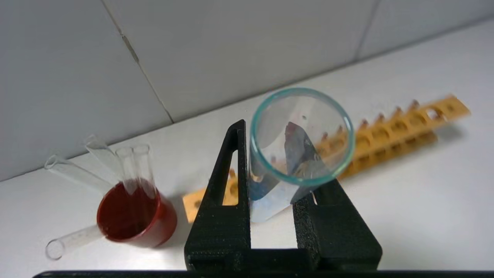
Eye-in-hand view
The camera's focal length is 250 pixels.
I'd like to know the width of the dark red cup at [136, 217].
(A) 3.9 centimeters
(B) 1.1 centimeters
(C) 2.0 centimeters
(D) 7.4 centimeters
(D) 7.4 centimeters
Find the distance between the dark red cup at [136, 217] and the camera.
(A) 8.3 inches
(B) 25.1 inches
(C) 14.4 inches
(C) 14.4 inches
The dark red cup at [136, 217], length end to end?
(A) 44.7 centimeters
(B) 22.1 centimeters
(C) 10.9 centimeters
(C) 10.9 centimeters
